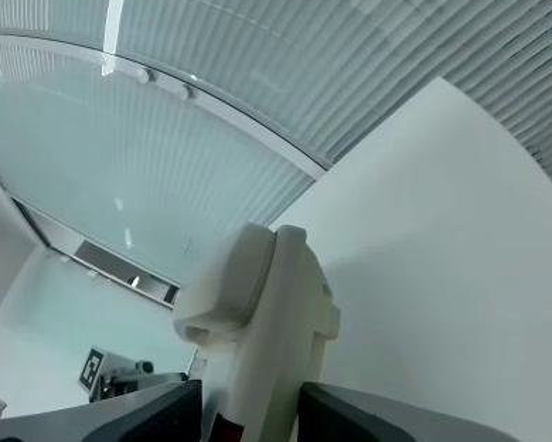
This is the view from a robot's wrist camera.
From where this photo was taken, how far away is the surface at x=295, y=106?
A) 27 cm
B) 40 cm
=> B
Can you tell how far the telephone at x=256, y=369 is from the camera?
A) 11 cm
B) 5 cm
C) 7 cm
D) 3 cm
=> C
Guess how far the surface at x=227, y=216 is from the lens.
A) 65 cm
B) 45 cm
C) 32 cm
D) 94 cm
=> A
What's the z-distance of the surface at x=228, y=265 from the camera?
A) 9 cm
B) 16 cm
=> A
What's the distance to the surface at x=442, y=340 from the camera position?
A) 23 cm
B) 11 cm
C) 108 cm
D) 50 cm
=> B
